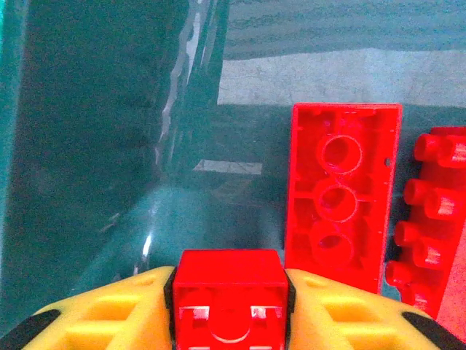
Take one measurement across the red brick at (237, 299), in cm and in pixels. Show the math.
True size ≈ 3.2 cm
Endpoints: (172, 299), (288, 299)
Apparent size = 288 - 172 = 116 px
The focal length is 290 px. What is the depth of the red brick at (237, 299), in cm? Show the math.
Distance = focal length × true size / apparent size = 290 × 3.2 / 116 = 8.0 cm
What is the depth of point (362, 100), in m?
0.108
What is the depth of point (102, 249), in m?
0.108
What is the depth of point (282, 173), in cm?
11.8
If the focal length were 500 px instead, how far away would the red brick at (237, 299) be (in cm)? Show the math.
Distance = focal length × true size / apparent size = 500 × 3.2 / 116 = 13.8 cm
